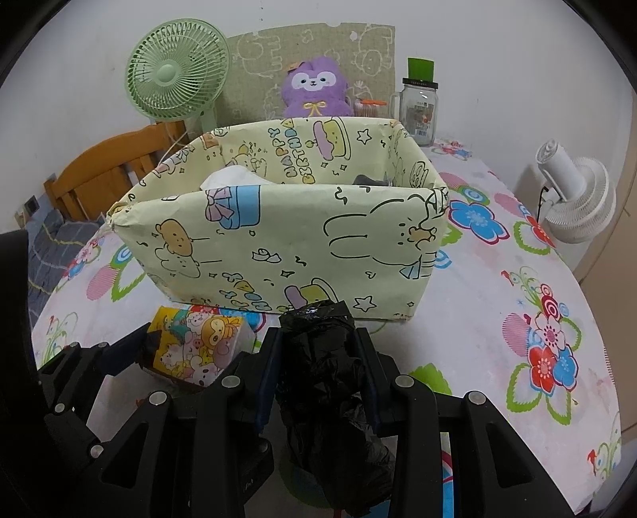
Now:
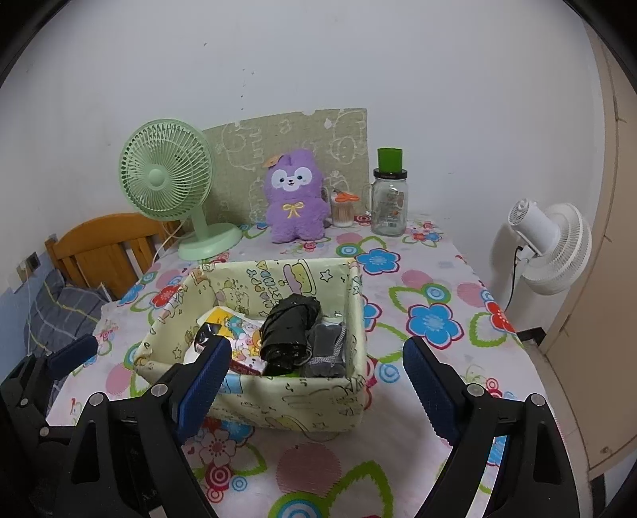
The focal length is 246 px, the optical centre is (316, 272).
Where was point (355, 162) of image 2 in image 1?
[380, 75]
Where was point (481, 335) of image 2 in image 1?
[527, 241]
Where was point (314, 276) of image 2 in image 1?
[350, 136]
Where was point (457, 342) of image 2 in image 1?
[504, 241]
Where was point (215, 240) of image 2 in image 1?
hidden
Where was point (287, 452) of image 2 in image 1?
hidden
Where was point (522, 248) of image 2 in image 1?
[547, 189]
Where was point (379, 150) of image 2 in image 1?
[409, 60]
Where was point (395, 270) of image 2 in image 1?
hidden
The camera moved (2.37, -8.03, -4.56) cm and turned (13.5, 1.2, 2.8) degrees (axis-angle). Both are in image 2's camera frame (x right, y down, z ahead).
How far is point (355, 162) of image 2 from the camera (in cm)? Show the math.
Same point in image 1: (380, 75)
Lens distortion: too large to triangulate
Depth ≈ 55.9 cm
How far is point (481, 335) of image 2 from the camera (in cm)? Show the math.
Same point in image 1: (527, 241)
Lens distortion: too large to triangulate
Depth ≈ 26.1 cm
